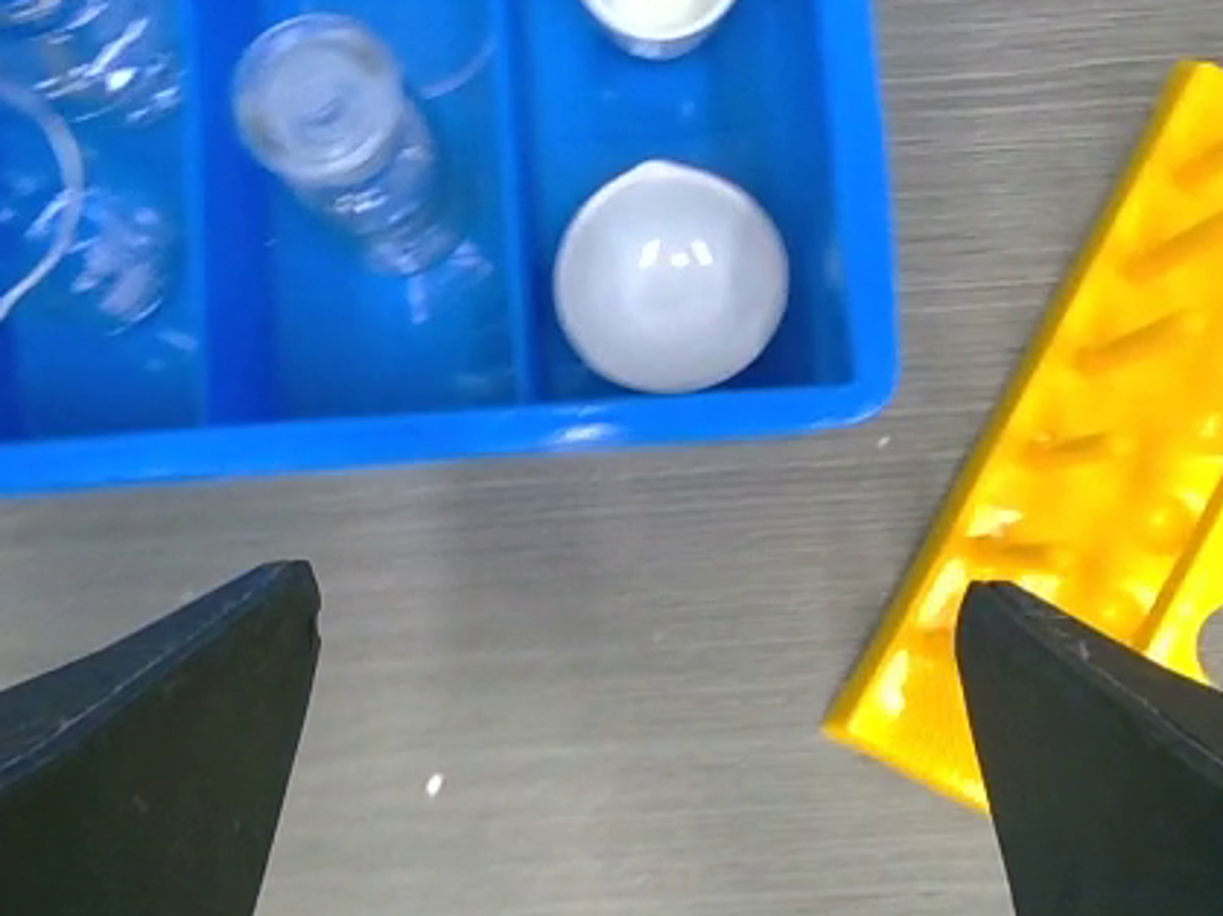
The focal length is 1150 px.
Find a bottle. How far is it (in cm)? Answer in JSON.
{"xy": [328, 118], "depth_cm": 26.5}
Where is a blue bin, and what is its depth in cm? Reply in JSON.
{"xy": [313, 366], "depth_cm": 35.0}
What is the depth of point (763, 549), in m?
0.352
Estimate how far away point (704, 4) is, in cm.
32.0
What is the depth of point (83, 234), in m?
0.321
